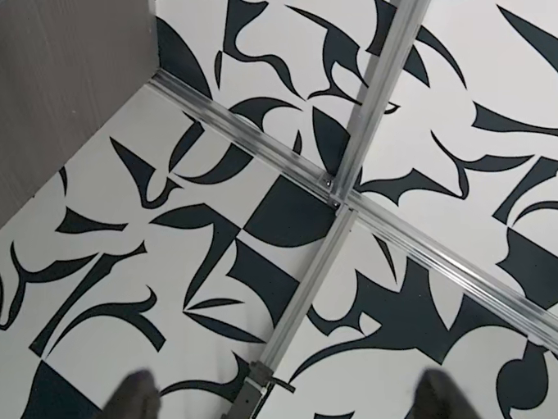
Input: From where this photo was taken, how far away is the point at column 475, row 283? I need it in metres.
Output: 0.988
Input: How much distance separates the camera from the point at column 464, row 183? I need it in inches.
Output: 33.3
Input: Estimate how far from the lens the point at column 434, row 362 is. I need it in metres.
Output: 0.946
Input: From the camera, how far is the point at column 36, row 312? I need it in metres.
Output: 0.896
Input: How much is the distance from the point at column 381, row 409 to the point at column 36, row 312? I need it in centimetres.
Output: 54.6
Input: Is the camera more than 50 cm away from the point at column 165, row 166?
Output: Yes
